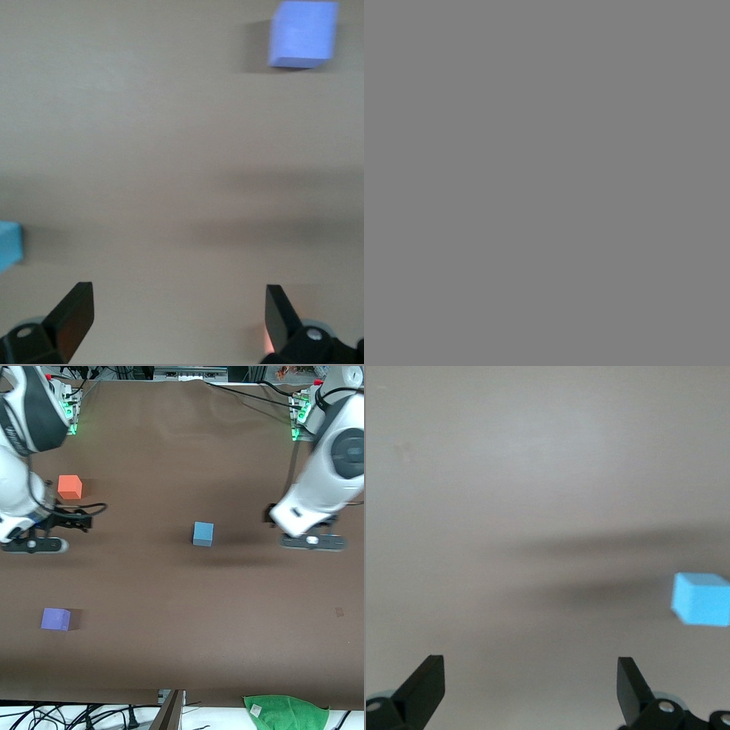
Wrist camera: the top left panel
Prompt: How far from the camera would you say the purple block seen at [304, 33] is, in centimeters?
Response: 32.2 cm.

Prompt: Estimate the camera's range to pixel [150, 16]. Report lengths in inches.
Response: 15.5 in.

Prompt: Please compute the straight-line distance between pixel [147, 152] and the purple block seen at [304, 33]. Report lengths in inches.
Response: 9.9 in.

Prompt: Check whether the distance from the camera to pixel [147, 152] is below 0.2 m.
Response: No.

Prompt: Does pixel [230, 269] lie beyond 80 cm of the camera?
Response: No.

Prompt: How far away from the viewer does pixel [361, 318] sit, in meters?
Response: 0.450 m.

